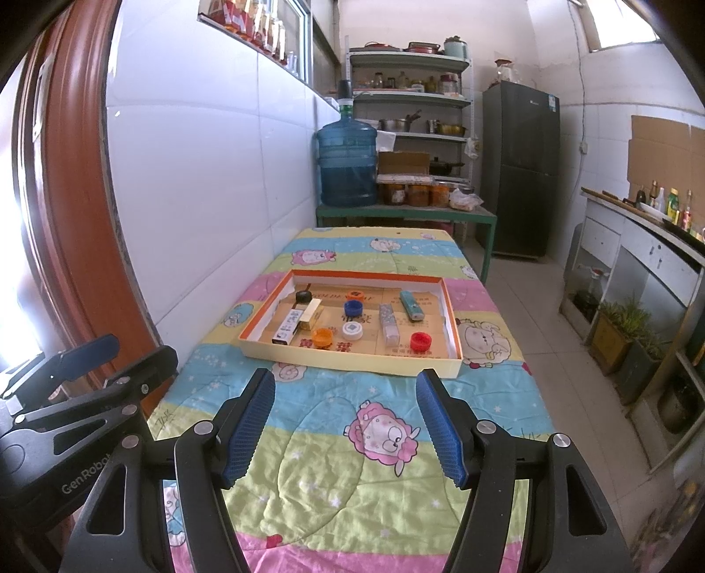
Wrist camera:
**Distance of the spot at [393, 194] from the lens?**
44.8 in

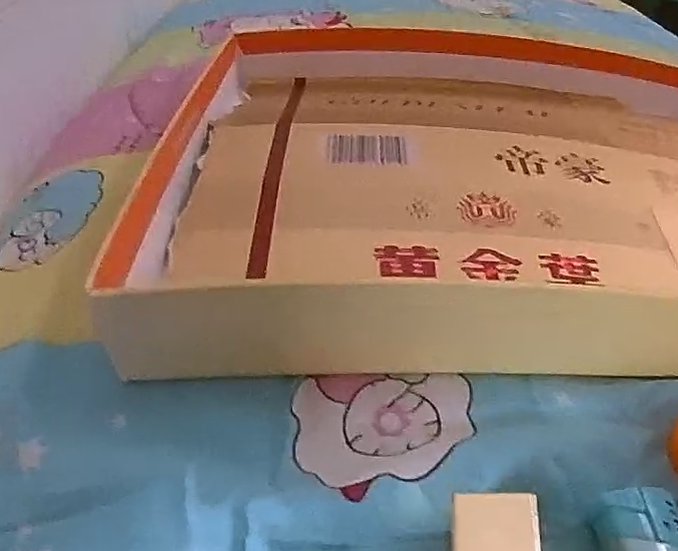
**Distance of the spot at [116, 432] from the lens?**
6.0 in

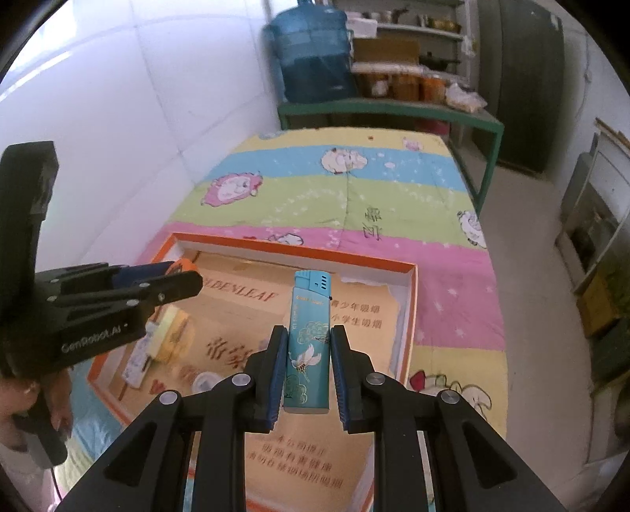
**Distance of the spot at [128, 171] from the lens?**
11.3 in

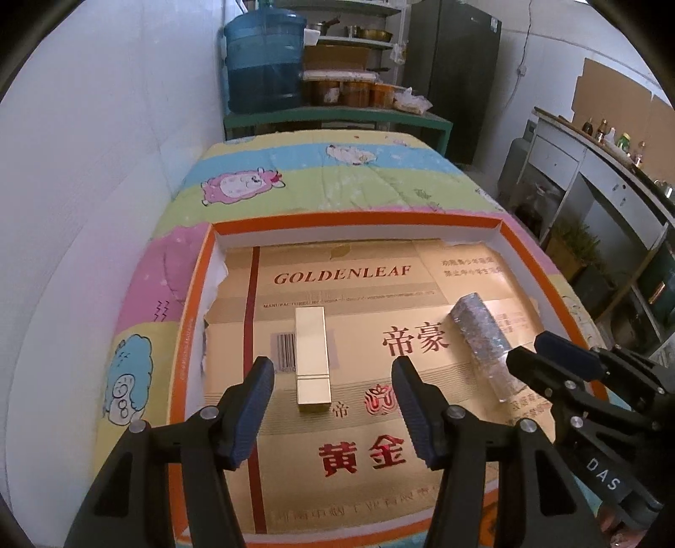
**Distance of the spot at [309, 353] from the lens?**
5.6 in

